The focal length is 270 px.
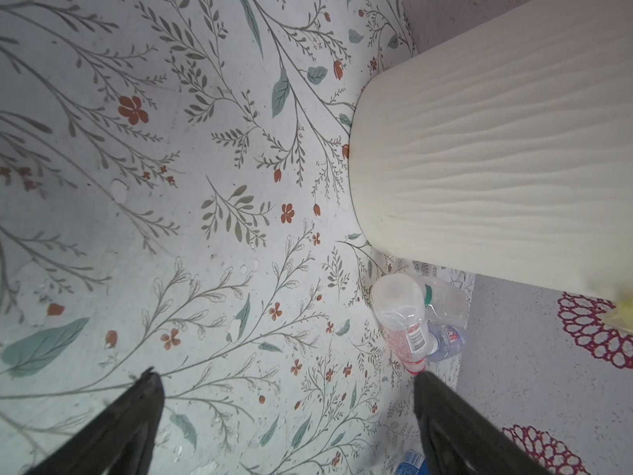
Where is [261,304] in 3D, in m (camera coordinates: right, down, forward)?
(-0.046, 0.051, 0.214)

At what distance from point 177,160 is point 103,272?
72 millimetres

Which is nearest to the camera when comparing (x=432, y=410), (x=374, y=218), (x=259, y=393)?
(x=432, y=410)

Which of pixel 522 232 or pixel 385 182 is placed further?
pixel 385 182

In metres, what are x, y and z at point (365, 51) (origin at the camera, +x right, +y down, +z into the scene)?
(0.053, -0.196, 0.304)

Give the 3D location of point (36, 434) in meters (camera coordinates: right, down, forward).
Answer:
(-0.134, 0.088, 0.115)

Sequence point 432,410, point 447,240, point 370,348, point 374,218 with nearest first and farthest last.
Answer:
point 432,410, point 447,240, point 374,218, point 370,348

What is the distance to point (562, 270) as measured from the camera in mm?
214

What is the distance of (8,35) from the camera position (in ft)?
0.327

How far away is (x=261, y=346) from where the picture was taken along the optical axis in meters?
0.216

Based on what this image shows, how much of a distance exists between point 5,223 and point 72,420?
9.7 cm

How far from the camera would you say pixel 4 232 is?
0.103 metres

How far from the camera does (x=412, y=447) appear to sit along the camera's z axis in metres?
0.504

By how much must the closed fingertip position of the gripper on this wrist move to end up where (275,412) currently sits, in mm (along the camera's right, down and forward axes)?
(-27, 95, 140)

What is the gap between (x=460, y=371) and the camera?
0.769m

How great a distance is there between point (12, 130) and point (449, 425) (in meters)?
0.196

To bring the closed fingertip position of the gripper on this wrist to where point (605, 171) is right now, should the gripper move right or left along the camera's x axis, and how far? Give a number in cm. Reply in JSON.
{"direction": "right", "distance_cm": 17.5}

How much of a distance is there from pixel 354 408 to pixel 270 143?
0.309m

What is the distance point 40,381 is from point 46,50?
0.145m

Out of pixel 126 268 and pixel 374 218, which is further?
pixel 374 218

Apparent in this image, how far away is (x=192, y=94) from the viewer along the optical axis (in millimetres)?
161

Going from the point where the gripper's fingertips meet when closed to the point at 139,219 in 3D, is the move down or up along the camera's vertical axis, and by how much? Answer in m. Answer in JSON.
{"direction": "up", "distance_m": 0.060}

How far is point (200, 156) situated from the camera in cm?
16.7

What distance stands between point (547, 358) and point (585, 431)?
0.436 feet

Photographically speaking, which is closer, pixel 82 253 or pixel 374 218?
pixel 82 253

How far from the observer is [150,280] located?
149mm

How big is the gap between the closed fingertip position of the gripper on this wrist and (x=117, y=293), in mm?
110
